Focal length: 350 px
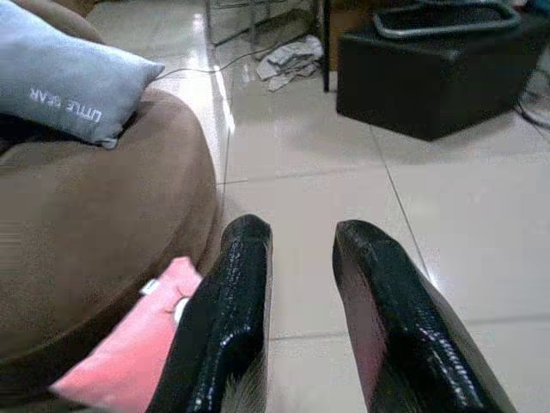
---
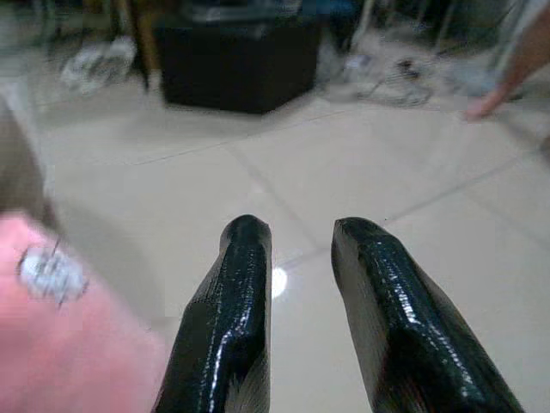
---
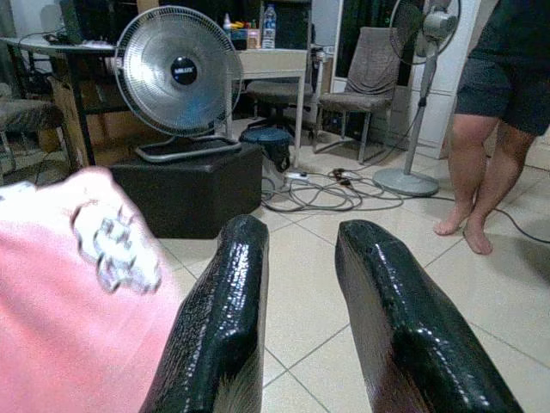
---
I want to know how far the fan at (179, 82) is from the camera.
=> Maybe 116.4 centimetres.
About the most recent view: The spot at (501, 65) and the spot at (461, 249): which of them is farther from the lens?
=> I'd go with the spot at (461, 249).
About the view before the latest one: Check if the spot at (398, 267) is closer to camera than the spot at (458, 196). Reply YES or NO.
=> YES.
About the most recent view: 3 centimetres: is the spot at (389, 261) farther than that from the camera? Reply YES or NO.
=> YES.
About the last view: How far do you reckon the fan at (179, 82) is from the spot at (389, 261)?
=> The distance is about 122.0 centimetres.
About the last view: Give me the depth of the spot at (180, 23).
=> About 117.9 centimetres.
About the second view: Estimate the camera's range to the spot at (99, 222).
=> That's 84.5 centimetres.
